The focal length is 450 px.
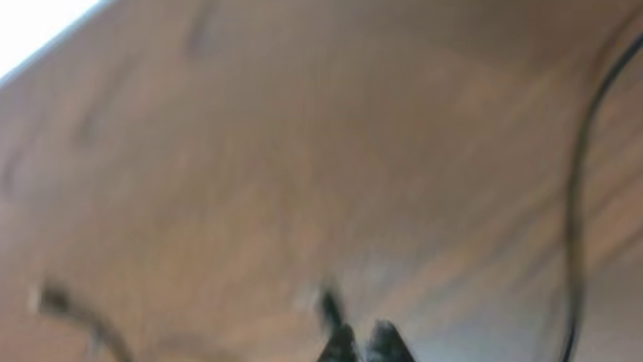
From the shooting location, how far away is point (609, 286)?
0.233m

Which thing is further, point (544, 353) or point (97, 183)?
point (97, 183)

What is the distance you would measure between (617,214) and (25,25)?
48.1cm

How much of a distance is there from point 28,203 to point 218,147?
213 millimetres

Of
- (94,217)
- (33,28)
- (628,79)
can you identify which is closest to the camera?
(628,79)

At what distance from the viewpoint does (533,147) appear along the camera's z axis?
0.256 m

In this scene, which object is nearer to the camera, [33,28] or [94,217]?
[94,217]

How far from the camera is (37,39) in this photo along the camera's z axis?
43.0 cm

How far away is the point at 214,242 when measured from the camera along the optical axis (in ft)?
1.110

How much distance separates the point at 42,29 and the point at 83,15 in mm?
43

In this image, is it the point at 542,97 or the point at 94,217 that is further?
the point at 94,217

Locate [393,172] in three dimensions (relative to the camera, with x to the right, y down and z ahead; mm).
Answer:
(47, -6, 288)

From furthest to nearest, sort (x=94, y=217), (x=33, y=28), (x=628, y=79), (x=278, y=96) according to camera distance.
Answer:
(x=33, y=28)
(x=94, y=217)
(x=278, y=96)
(x=628, y=79)

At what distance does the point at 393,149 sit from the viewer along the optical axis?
11.39 inches

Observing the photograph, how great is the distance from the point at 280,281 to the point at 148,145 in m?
0.160

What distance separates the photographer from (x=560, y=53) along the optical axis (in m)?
0.255

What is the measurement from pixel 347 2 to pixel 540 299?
0.228m

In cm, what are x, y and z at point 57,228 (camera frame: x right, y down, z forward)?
(-23.3, 4.3, 40.6)

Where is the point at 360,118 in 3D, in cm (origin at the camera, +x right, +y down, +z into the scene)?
(2.7, -4.1, 30.1)

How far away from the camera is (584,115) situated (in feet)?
0.808

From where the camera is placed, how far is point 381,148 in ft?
0.960

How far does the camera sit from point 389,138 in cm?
29.1

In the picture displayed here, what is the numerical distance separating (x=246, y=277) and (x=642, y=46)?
28.5cm
